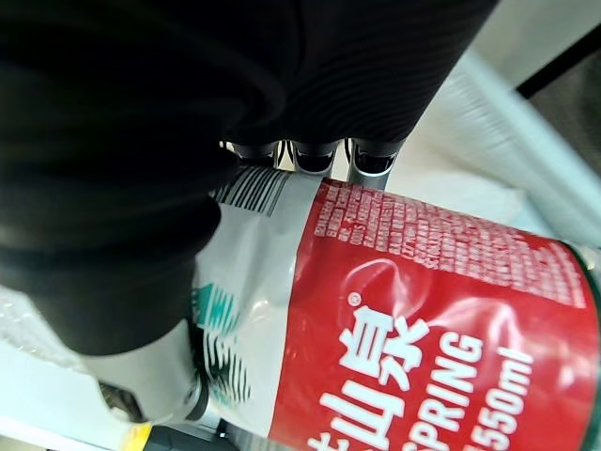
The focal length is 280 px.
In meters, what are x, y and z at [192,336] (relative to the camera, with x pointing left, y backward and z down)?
(0.028, -0.078, 0.027)

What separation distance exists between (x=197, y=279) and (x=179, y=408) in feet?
0.119

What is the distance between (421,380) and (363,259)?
0.102 feet

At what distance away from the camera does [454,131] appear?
260mm

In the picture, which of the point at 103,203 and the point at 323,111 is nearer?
the point at 103,203

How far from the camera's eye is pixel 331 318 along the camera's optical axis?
7.1cm

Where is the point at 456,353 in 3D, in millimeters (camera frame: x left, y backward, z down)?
(-39, -67, 27)

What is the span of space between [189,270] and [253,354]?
28 mm

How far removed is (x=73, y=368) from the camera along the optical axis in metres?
0.090

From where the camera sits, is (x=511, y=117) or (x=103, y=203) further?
(x=511, y=117)

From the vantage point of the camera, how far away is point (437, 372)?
6.7 centimetres

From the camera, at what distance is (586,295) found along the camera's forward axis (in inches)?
2.75

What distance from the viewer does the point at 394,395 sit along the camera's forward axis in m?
0.068

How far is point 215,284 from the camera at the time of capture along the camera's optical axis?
0.247 ft

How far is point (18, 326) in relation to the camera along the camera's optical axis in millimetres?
82

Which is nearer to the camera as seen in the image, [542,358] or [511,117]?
[542,358]

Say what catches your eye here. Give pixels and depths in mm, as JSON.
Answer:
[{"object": "black barcode", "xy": [252, 188], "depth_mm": 87}]

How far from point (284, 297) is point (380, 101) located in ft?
0.168
